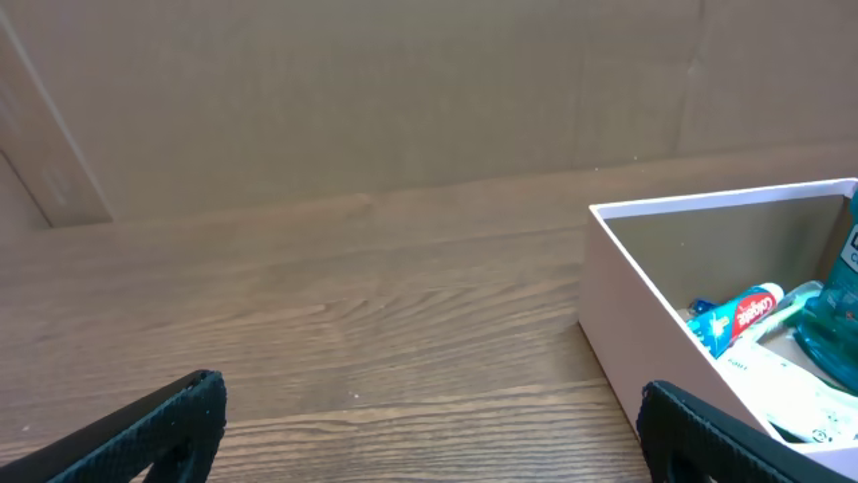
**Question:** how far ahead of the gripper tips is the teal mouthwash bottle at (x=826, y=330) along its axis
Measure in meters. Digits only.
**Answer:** 0.157

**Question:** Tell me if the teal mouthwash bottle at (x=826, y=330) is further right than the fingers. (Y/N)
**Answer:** Y

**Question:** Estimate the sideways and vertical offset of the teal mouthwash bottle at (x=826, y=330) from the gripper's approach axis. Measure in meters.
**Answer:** right by 0.259 and down by 0.103

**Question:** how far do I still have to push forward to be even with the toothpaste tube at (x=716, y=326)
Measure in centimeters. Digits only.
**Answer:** 14.7

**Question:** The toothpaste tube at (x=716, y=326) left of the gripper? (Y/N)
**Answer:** N

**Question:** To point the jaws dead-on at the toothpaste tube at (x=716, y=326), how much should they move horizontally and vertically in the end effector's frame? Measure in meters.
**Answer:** right by 0.177 and down by 0.092

